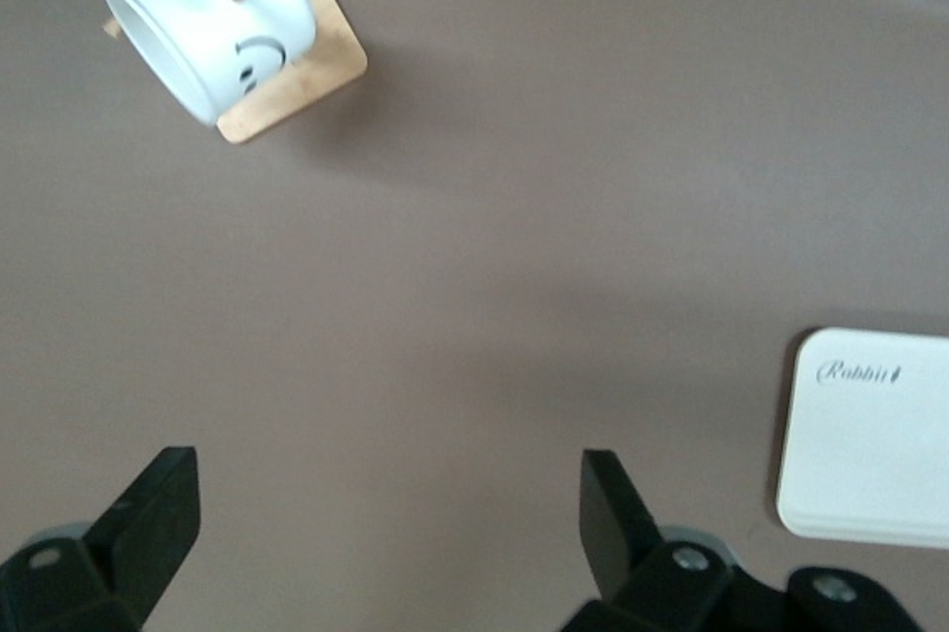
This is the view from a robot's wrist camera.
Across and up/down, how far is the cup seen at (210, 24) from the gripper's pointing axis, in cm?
left 11.0 / up 16.1
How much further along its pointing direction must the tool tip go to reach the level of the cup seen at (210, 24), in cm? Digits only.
20.2
